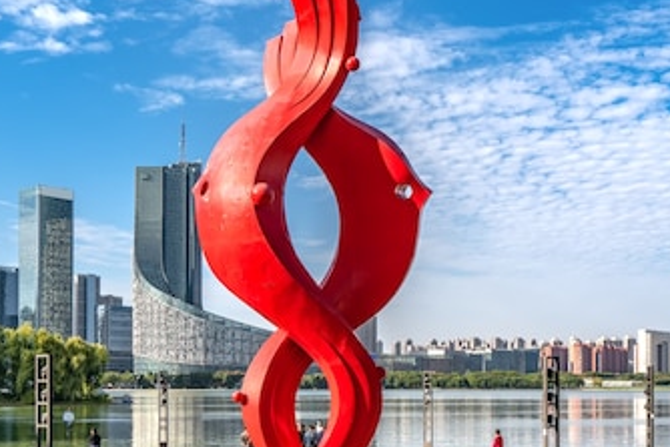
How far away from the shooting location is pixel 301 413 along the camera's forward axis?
195 ft

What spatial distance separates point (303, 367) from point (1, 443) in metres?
18.5

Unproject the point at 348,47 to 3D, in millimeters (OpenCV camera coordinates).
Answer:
(203, -2791, 17070)

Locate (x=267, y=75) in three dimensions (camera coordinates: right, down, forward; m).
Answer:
(-1.13, -2.50, 18.12)

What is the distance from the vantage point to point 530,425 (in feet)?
153

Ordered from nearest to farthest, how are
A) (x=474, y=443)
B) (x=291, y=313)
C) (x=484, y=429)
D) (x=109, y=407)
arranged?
(x=291, y=313)
(x=474, y=443)
(x=484, y=429)
(x=109, y=407)

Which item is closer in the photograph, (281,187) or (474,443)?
(281,187)

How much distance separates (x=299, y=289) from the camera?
1651 cm

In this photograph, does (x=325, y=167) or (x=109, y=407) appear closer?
(x=325, y=167)

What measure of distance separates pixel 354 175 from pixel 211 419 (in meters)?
36.7

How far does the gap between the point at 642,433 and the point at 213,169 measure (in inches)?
1140

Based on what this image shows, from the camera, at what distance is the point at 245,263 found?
1648 centimetres

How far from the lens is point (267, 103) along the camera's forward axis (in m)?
17.3

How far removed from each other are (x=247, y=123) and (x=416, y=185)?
2.94 m

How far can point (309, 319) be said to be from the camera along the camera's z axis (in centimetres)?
1672

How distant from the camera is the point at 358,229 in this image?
58.2ft

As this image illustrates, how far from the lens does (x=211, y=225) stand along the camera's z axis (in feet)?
54.9

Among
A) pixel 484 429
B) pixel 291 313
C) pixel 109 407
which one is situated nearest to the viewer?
pixel 291 313

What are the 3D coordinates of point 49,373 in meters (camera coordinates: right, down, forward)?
(-3.80, 2.00, 14.30)

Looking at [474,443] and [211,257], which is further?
[474,443]

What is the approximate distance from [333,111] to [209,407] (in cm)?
5581

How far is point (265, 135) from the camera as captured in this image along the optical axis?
16611 mm

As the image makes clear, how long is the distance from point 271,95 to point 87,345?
175 ft
